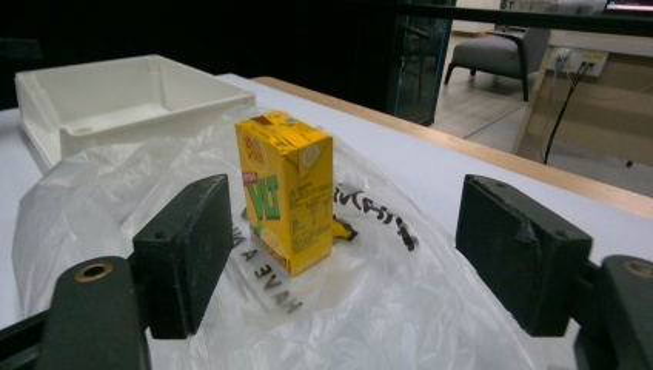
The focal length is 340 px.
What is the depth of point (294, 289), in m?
0.243
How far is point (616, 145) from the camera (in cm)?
120.8
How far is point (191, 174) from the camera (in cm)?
30.2
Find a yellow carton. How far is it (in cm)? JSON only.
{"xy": [284, 148], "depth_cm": 20.7}
